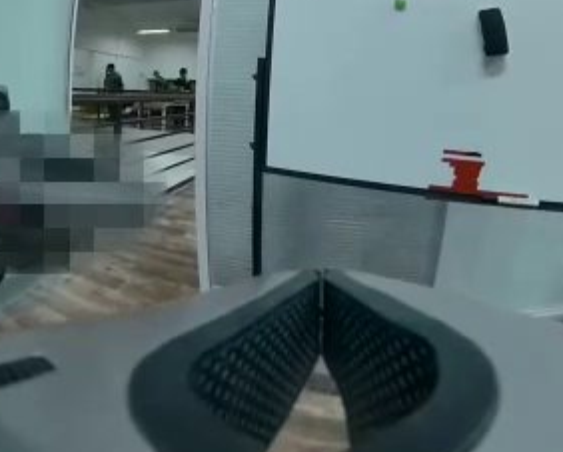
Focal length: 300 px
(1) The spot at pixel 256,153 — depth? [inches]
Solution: 33.1
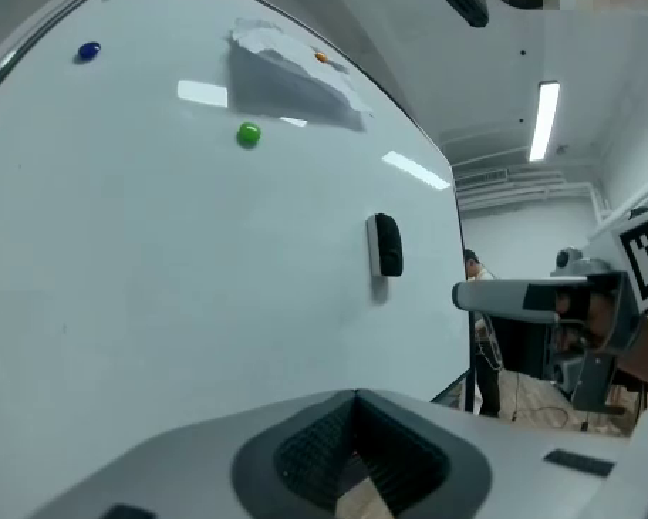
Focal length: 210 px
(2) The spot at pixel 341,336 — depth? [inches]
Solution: 11.5
